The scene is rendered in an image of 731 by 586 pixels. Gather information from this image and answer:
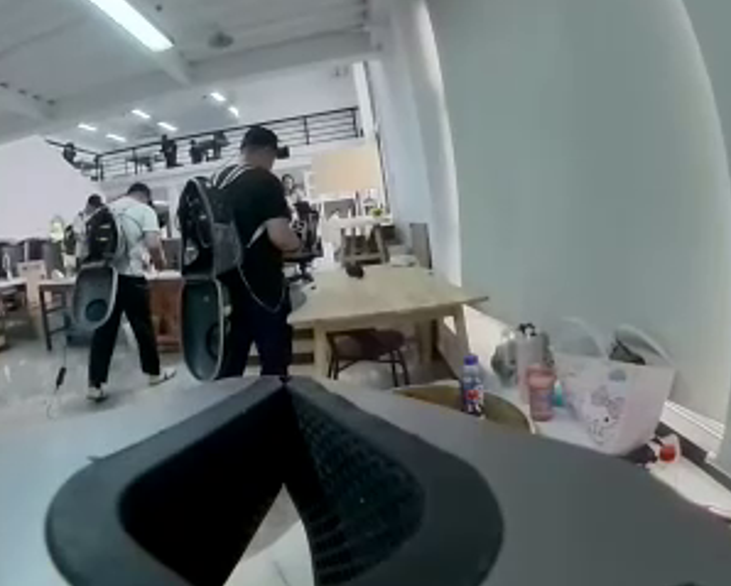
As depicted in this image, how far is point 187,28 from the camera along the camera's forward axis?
231.3 cm

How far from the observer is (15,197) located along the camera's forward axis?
11.405 feet

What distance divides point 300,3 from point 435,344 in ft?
9.556

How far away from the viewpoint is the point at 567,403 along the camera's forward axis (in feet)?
3.878

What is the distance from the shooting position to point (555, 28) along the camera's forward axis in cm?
93.7

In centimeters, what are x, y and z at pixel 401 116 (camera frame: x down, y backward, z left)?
(-137.7, -275.0, -32.7)

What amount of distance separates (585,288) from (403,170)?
220.9 centimetres

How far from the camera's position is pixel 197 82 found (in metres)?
3.003

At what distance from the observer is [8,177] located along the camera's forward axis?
337.5cm

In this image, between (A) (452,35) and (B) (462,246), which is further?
(B) (462,246)

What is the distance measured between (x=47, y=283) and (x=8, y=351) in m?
1.070

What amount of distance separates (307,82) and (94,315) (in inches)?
147.74

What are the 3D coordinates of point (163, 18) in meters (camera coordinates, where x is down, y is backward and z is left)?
(-2.114, -2.065, 1.529)

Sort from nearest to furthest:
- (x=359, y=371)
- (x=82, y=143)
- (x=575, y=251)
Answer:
(x=575, y=251) → (x=359, y=371) → (x=82, y=143)

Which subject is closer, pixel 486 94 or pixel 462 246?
pixel 486 94

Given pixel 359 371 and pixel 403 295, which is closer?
pixel 403 295

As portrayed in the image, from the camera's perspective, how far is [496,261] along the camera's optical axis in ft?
6.268

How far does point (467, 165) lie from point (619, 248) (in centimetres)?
124.3

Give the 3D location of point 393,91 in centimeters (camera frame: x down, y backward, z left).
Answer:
(-167.3, -286.3, -29.8)

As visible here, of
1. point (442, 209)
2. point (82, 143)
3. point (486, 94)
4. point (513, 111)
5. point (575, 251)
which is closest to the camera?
point (575, 251)

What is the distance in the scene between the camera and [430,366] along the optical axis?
2.757 m

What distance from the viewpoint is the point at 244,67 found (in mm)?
3001

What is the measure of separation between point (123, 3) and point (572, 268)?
2621 millimetres
